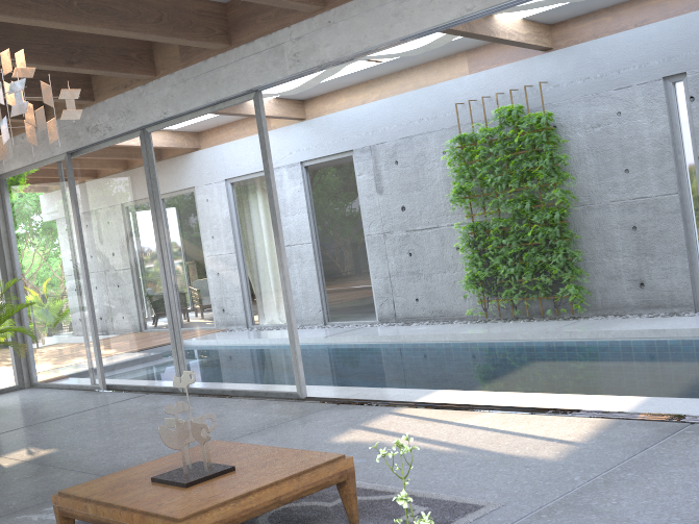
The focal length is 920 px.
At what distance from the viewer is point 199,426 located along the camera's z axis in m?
4.45

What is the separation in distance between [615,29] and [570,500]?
7.03 metres

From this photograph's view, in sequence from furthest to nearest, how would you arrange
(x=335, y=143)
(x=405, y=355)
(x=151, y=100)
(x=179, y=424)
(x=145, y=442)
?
(x=335, y=143) → (x=405, y=355) → (x=151, y=100) → (x=145, y=442) → (x=179, y=424)

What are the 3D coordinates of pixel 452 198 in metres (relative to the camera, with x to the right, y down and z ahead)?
(1.28, -0.79, 11.58)

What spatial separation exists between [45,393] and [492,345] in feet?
17.3

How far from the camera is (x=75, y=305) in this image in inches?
417

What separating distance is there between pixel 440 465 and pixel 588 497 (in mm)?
1101

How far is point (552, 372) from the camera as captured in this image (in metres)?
8.10

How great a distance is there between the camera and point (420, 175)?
1222 cm

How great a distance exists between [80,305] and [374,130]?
4669 millimetres

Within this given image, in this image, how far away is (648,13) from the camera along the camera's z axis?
32.6 feet

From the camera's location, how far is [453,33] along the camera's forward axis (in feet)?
31.5

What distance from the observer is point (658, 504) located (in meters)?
4.27

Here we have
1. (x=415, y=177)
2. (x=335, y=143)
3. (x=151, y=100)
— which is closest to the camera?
(x=151, y=100)

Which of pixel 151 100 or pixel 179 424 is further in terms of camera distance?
pixel 151 100

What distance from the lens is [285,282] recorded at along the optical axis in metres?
8.08

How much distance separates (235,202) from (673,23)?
4907 millimetres

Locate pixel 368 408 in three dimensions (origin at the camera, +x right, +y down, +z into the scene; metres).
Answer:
(0.14, 1.16, 7.31)

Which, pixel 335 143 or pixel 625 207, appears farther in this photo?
pixel 335 143

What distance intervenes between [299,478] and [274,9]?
4474 mm

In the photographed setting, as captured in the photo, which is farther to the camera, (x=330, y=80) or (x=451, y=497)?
(x=330, y=80)

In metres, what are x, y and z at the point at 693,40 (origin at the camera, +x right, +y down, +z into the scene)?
(3.47, -2.24, 9.54)

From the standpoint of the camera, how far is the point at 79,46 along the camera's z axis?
8186 millimetres
